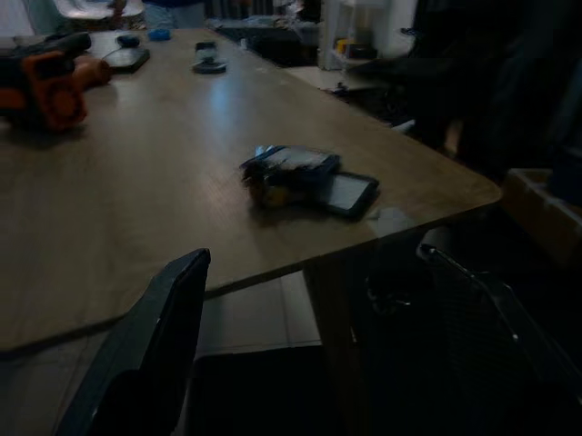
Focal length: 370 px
What depth would a depth sensor at the camera report for pixel 262,162? Use inches.
12.6

Estimate how far from the lens pixel 118,142 is. Use inches.
17.1

distance from camera to pixel 203,211? Use inches.
12.5

How far does pixel 130,258 lie from the point of view of this shot? Use inches.
10.5

Compare the depth of pixel 39,225 and pixel 55,113. Which is farther?
pixel 55,113

How far back from the lens is pixel 64,94? Use inches.
17.4

